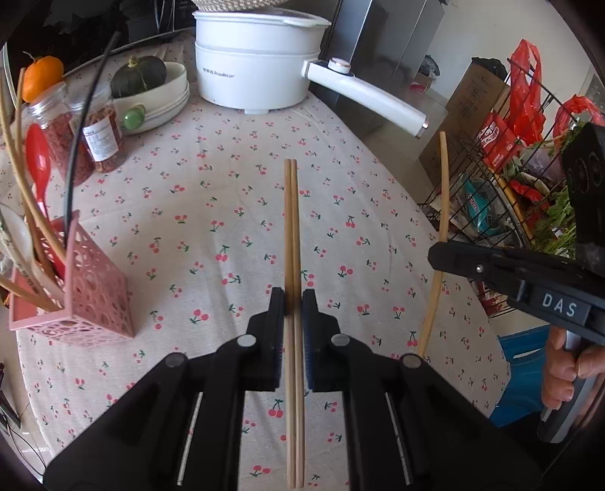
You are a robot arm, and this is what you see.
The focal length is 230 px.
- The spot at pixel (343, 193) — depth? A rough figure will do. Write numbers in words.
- Thirty centimetres.
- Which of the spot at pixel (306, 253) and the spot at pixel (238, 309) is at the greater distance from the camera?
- The spot at pixel (306, 253).
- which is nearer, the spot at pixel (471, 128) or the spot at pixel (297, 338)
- The spot at pixel (297, 338).
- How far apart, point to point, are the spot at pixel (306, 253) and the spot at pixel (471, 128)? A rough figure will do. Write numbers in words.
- Ninety centimetres.
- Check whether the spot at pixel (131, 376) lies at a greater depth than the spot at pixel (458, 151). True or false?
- False.
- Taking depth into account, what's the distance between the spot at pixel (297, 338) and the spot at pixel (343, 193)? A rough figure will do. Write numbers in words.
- Twenty-two centimetres.
